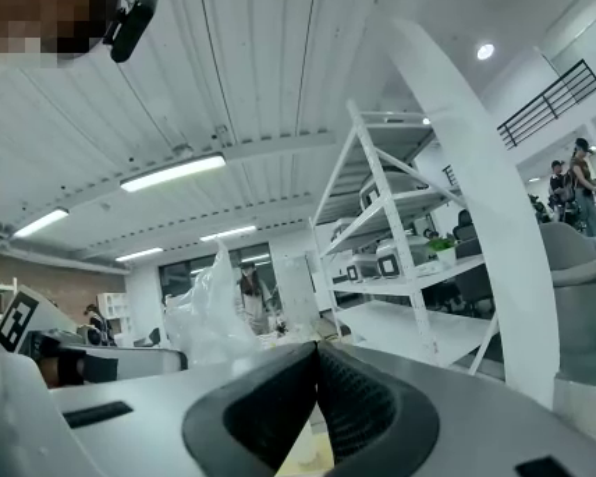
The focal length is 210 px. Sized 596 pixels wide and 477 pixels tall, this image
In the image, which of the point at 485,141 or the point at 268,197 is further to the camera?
the point at 268,197

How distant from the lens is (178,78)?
1.405 m

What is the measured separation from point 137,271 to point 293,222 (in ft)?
14.595

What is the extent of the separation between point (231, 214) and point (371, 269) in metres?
3.366

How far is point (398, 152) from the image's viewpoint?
1.354 metres

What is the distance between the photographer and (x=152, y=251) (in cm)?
449.6

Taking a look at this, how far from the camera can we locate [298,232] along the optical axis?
5.217 meters

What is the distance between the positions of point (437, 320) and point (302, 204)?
3.486 metres

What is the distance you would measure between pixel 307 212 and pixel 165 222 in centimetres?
308.0

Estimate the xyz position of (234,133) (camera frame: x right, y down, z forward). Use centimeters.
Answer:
(-73.2, -118.7, 223.8)

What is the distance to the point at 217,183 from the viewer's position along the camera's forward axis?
3185mm

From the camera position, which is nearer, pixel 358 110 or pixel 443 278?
pixel 443 278

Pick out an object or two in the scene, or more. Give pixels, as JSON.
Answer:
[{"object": "bag", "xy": [206, 300]}]

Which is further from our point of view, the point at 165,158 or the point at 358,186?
the point at 165,158

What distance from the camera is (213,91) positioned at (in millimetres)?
1633

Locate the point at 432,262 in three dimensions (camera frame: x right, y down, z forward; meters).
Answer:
(0.665, 0.121, 0.919)

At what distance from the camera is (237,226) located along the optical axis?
4.567m

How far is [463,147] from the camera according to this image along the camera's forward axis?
828mm
